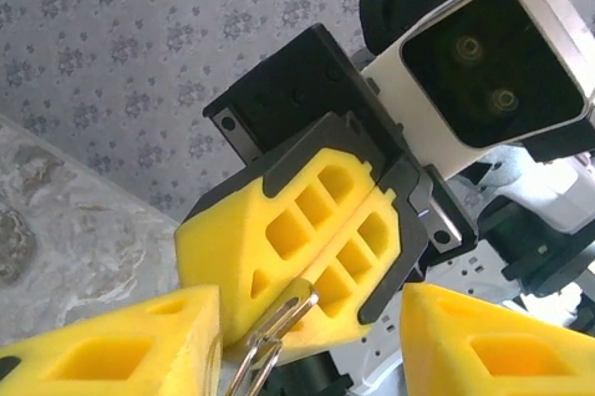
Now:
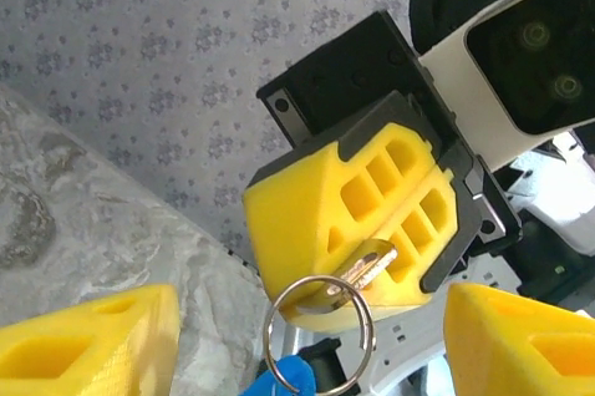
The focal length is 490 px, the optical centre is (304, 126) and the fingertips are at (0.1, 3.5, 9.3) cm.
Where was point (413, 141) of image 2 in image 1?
[350, 164]
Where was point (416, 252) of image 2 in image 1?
[353, 282]
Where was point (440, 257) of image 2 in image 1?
[380, 283]
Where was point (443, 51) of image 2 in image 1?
[384, 63]
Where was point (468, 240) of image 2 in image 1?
[413, 262]
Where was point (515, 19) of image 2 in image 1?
[447, 32]
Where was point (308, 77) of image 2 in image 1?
[250, 95]
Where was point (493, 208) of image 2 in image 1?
[448, 216]
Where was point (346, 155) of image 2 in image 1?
[272, 190]
